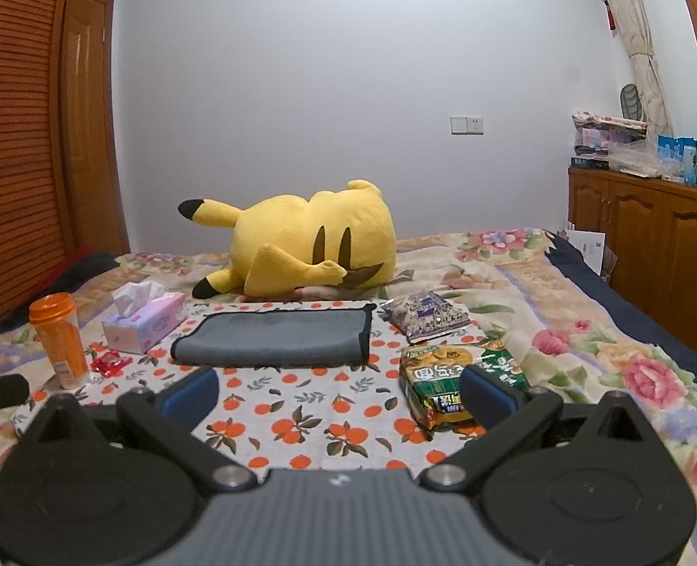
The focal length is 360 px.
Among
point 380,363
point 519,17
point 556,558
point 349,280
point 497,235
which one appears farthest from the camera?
point 519,17

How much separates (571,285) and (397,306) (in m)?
0.470

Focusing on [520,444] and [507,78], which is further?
[507,78]

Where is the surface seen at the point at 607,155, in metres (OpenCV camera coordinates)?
(1.241, -0.608, 1.344)

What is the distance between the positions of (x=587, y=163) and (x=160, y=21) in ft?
8.180

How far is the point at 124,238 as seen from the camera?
1898 mm

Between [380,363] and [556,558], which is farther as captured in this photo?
[380,363]

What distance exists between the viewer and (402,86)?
163.1 cm

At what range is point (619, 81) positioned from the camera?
1.449 metres

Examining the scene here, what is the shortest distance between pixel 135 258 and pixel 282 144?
0.997 metres

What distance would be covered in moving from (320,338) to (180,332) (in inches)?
11.10

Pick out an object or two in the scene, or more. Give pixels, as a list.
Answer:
- green snack bag (452, 383)

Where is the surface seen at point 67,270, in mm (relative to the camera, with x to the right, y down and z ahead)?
(-832, -35, 848)

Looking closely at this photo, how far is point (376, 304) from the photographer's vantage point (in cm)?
70.7

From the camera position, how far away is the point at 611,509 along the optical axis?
3.8 centimetres

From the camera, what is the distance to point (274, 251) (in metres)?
0.713

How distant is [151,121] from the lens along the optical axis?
173.3cm

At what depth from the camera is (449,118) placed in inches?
65.59
